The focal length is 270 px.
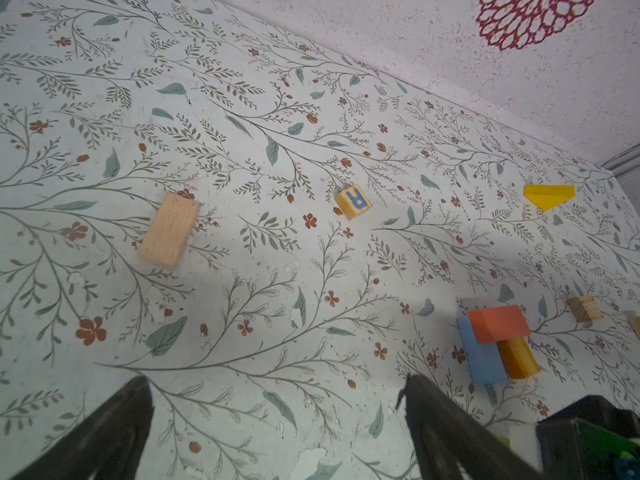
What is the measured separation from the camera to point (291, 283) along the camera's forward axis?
0.251m

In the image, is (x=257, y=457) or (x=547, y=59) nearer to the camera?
(x=257, y=457)

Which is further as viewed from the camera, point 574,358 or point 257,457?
point 574,358

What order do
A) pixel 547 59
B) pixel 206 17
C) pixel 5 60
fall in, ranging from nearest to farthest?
pixel 5 60
pixel 206 17
pixel 547 59

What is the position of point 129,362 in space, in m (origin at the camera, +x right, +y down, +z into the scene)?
(-0.134, 0.081, 0.172)

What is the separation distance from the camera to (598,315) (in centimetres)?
40.5

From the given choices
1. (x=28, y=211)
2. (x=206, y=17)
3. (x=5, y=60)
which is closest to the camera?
(x=28, y=211)

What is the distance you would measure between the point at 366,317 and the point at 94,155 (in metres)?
0.291

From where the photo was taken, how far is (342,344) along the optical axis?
249mm

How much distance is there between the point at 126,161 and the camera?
0.748 feet

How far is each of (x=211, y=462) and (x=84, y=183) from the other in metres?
0.228

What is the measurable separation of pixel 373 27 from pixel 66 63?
456mm

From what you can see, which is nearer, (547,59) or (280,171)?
(280,171)

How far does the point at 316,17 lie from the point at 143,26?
28.1cm

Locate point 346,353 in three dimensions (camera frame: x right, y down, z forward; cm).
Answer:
(2.1, 9.5, 24.7)

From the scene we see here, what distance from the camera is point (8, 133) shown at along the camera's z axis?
192 millimetres

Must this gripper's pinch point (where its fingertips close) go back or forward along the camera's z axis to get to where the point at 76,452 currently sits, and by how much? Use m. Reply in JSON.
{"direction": "back", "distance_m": 0.038}

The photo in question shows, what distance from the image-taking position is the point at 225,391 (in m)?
0.192

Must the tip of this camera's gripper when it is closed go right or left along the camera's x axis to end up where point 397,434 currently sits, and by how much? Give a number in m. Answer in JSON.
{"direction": "right", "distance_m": 0.078}

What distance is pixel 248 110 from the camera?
0.320 meters

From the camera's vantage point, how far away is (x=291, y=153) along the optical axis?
321 mm

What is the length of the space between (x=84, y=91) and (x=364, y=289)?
0.339 meters

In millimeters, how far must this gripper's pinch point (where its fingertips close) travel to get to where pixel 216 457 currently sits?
132

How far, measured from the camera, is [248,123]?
31.2 cm

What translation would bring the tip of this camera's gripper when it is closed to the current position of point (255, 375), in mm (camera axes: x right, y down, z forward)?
(-37, 49, 113)

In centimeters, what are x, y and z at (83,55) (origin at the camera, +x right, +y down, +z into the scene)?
(-25.3, -18.5, 25.3)

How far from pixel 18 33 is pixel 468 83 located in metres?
0.689
